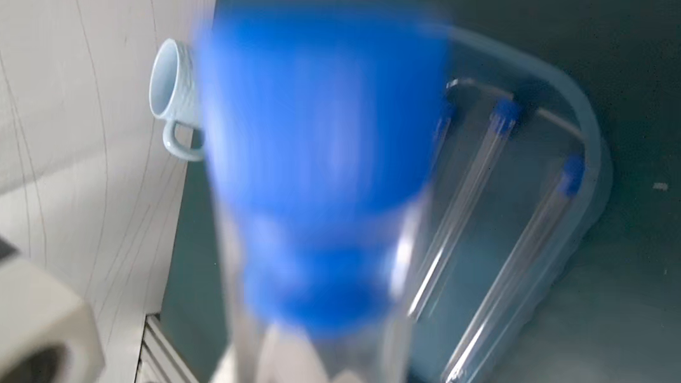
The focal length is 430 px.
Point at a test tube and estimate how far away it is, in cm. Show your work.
Location: (504, 115)
Endpoints: (408, 316), (512, 100)
Span in pixels = √((512 - 408)² + (316 - 100)²) = 240 px
True span ≈ 15.7 cm
Distance = focal length × true span / span in pixels = 430 × 15.7 / 240 = 28.1 cm
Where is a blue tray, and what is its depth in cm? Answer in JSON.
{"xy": [551, 140], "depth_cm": 25.5}
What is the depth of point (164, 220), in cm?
66.5
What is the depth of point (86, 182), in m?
0.59
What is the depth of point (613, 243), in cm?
22.8
